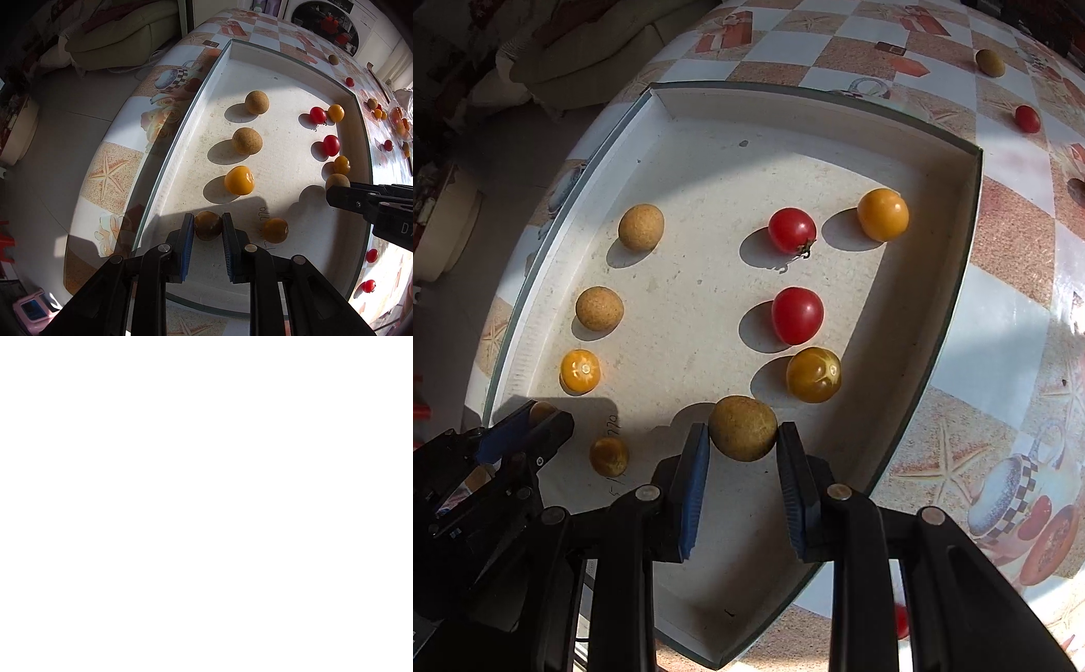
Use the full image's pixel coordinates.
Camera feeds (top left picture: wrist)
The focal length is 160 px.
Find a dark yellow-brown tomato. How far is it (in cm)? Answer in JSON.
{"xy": [207, 225], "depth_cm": 11.3}
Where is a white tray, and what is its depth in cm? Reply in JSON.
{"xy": [258, 51], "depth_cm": 16.6}
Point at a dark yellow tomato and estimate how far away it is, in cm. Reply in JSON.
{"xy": [276, 230], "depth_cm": 11.3}
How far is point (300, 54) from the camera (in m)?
0.213
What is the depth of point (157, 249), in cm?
7.5
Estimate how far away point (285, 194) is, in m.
0.135
